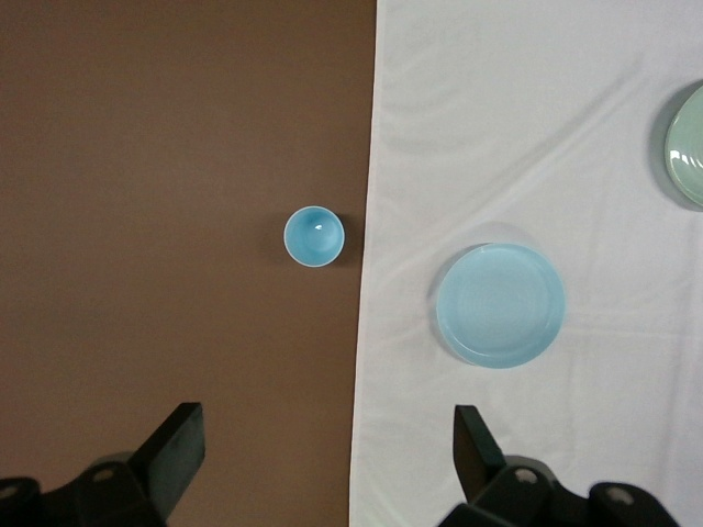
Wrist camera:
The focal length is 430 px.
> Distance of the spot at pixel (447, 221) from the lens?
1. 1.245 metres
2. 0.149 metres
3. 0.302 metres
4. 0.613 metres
4
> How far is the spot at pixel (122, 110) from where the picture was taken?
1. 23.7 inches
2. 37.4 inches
1
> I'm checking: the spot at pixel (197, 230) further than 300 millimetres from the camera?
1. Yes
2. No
1
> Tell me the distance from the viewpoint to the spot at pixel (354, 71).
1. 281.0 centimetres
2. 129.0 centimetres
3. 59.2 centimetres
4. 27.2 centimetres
3
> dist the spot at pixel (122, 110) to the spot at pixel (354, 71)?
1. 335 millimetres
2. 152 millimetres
1
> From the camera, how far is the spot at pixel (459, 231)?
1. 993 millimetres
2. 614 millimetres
2
